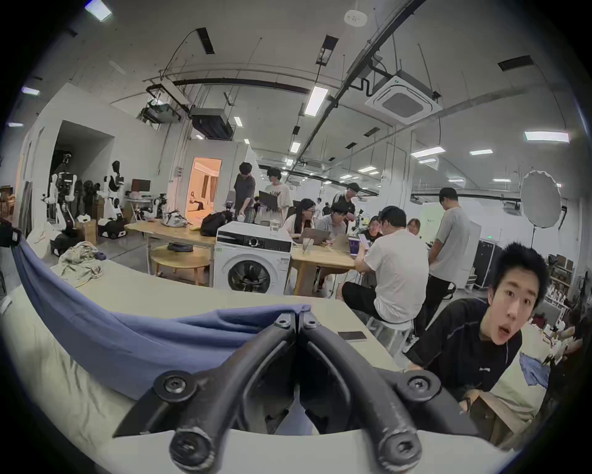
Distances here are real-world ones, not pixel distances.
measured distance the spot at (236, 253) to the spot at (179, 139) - 19ft
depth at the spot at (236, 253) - 4ft
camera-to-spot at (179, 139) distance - 15ft
